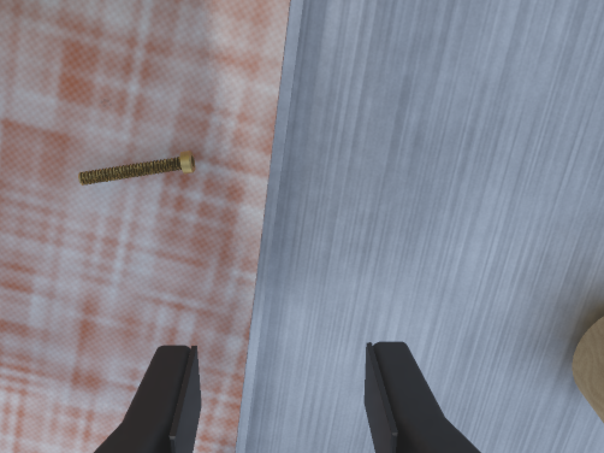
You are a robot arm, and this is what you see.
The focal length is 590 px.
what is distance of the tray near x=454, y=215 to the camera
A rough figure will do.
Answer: 17 centimeters
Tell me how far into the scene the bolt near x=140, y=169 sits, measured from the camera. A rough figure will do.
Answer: 16 centimeters
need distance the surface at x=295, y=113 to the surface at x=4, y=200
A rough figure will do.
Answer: 9 centimeters
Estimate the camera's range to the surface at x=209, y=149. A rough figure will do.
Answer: 17 centimeters
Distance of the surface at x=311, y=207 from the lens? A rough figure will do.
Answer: 17 centimeters
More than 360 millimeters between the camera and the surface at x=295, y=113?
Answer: no
